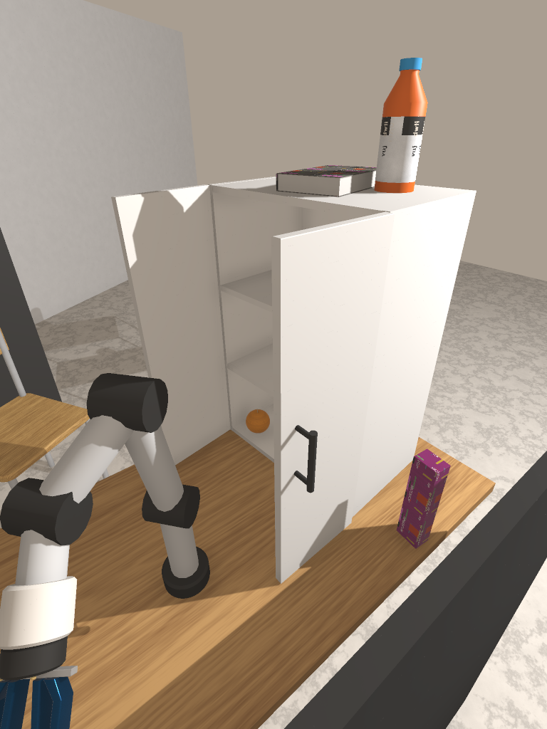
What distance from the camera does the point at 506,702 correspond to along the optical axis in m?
1.236

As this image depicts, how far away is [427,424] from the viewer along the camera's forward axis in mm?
2375

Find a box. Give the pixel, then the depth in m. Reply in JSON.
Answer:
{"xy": [422, 497], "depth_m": 0.688}

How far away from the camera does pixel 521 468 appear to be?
81.31 inches

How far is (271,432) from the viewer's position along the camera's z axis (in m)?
1.014

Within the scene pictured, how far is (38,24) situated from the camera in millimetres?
3181

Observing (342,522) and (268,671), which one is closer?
(268,671)

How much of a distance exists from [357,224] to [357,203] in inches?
4.59

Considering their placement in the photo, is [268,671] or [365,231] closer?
[365,231]

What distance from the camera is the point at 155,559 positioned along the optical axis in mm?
734

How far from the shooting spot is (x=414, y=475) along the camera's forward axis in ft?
2.260

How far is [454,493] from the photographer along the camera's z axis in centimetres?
85.6

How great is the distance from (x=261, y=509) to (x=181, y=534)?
0.247 m

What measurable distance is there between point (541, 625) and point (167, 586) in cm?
147.9

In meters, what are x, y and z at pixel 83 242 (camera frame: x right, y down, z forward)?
(-1.901, -1.223, 3.977)

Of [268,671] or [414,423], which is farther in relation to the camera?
[414,423]

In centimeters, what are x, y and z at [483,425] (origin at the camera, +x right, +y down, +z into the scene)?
(125.3, 36.2, 236.4)

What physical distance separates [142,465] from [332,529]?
40.9 centimetres
